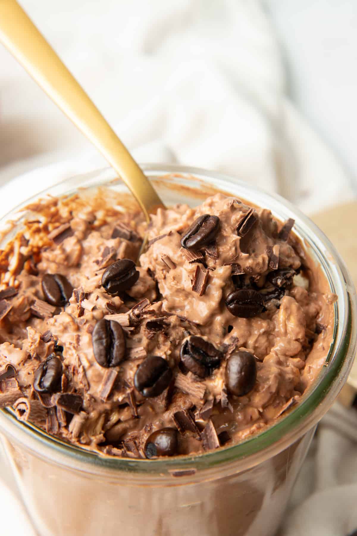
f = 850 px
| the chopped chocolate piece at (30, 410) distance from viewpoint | 8.2 in |
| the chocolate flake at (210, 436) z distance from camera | 8.2 in |
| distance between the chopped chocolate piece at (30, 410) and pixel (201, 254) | 2.5 in |
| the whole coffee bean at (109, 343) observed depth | 8.4 in |
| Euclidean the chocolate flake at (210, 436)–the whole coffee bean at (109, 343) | 1.3 in |
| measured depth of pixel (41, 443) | 8.1 in |
